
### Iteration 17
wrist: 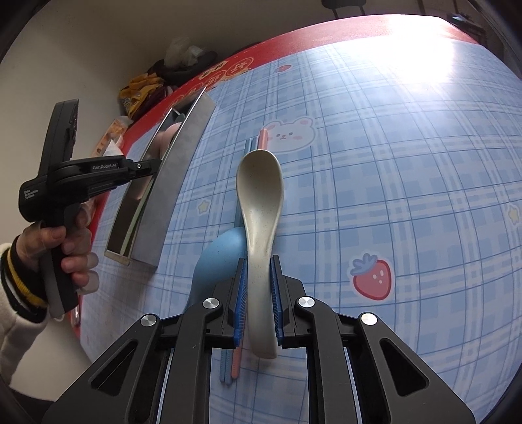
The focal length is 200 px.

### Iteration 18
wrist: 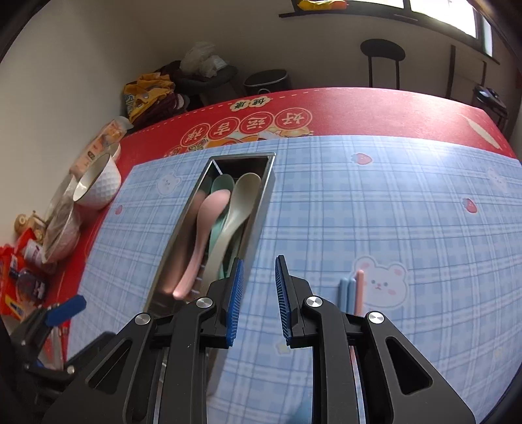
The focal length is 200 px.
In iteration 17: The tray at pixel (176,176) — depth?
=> Roughly 0.231 m from the viewpoint.
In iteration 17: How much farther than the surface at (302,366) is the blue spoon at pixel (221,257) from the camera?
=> Around 0.040 m, I think.
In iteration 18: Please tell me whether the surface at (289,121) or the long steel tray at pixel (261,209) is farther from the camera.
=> My answer is the surface at (289,121).
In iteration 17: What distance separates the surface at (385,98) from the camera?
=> About 0.143 m from the camera.
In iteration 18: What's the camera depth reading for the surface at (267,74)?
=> Approximately 0.874 m.
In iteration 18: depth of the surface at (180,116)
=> The depth is 0.508 m.
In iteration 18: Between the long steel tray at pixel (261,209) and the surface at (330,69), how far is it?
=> I get 1.091 m.
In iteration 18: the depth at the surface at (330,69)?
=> 0.836 m or so.
